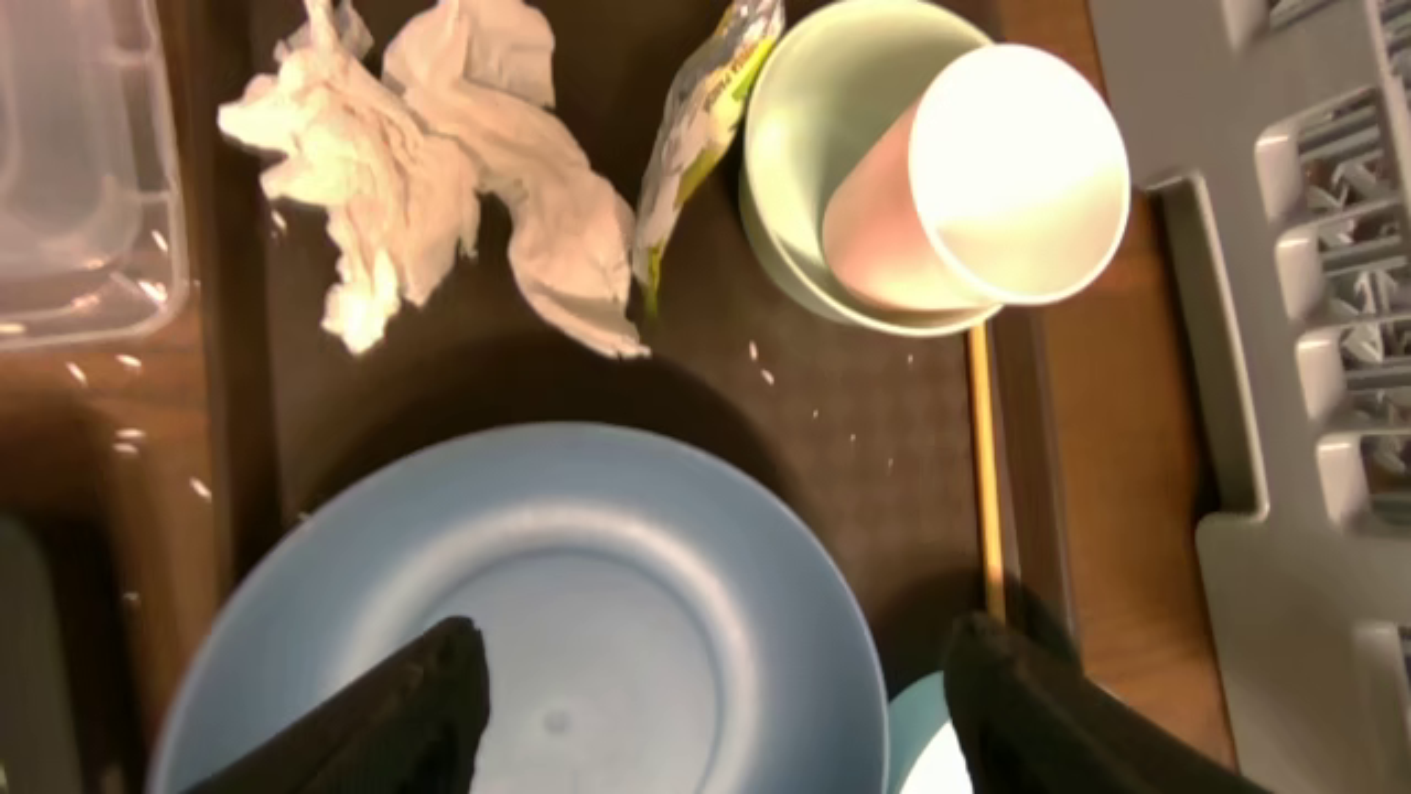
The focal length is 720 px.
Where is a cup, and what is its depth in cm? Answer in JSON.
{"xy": [982, 201], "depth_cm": 23.7}
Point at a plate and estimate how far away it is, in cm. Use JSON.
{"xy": [653, 594], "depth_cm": 25.4}
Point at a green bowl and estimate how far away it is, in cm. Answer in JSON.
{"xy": [865, 54], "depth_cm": 26.3}
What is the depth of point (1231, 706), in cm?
31.5
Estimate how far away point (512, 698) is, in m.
0.242
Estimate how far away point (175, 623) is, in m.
0.218
